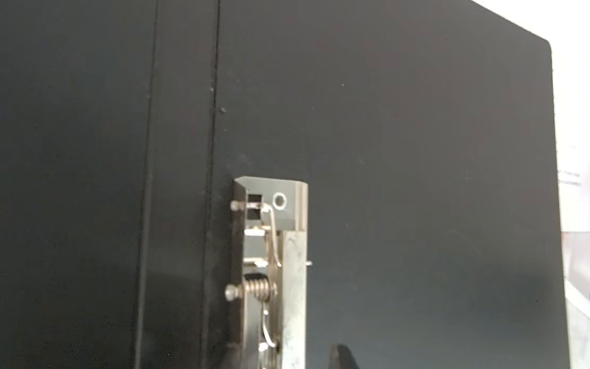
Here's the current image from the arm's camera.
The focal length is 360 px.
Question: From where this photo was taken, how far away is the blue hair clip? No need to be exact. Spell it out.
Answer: no blue hair clip in this image

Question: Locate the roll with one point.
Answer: roll not visible

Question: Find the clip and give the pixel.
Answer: (278,273)

